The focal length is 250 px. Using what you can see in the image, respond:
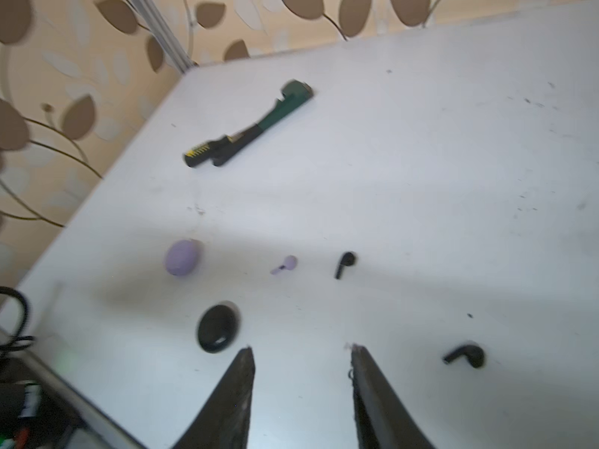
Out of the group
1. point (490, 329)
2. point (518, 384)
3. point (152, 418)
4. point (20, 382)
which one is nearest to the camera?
point (518, 384)

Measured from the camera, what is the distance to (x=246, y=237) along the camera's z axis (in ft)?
1.192

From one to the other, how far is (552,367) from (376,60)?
1.598 feet

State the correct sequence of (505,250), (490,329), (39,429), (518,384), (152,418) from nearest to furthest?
(518,384), (490,329), (505,250), (152,418), (39,429)

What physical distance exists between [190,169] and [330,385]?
0.423 metres

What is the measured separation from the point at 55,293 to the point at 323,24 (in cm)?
72.4

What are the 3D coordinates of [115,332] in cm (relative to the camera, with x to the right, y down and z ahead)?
(-25.6, 14.1, 35.8)

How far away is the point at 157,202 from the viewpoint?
0.472 metres

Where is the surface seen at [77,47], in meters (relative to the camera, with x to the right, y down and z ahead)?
(-0.500, -0.374, 0.564)

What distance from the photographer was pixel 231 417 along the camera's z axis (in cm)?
6.9

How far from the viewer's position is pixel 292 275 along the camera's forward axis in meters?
0.312

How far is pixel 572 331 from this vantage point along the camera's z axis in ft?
0.676

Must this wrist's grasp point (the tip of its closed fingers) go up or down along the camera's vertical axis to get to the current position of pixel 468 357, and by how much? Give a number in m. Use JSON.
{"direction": "down", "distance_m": 0.059}

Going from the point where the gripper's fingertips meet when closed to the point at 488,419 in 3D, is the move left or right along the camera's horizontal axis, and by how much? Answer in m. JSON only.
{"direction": "right", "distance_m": 0.147}

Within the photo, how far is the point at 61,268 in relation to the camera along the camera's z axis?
467mm

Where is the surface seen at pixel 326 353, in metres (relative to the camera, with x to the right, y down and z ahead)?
(0.028, 0.122, 0.258)

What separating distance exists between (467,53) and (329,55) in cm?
26.2

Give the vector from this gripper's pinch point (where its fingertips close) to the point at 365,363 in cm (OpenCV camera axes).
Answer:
(2.2, -0.6, -1.3)

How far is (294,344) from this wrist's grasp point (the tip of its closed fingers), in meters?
0.191

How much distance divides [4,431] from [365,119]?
587 millimetres

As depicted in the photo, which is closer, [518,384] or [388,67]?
[518,384]

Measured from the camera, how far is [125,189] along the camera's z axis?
0.530m

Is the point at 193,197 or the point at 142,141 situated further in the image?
the point at 142,141

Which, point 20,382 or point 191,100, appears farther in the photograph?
point 191,100

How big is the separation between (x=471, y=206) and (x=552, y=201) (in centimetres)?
7.2

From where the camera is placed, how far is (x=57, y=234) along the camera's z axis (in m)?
0.582

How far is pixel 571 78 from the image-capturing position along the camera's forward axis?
31.8 centimetres
